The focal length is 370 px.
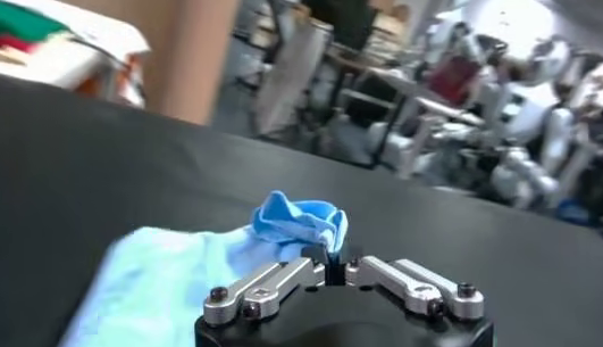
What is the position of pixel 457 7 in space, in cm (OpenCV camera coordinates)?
(118.0, -125.6, 273.4)

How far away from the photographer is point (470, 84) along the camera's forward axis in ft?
5.774

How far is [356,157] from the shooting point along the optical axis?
3113 mm

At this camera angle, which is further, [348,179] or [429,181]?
[429,181]

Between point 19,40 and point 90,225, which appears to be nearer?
point 90,225

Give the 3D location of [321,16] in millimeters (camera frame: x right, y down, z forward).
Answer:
(120, -915, 2148)

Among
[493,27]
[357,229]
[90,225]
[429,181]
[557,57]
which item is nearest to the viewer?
[90,225]

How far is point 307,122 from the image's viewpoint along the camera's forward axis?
8.442 feet

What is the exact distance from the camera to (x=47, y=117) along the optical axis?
1.546 feet

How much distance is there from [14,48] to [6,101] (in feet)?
0.518

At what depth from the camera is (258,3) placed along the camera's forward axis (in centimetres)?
516.2

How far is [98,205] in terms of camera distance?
371 mm

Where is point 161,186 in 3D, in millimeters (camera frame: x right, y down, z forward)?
(-159, 14, 433)

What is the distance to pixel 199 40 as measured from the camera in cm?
154.3

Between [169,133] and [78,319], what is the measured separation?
33.2 cm

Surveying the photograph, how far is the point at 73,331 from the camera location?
9.74 inches

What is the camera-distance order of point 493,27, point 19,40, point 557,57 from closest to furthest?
point 19,40, point 557,57, point 493,27

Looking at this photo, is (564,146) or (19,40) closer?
(19,40)

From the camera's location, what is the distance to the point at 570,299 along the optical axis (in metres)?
0.528

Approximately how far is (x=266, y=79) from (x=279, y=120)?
2.489 ft

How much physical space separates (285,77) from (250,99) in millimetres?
881

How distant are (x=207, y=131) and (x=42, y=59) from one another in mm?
302

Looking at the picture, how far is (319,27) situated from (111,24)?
5.324ft
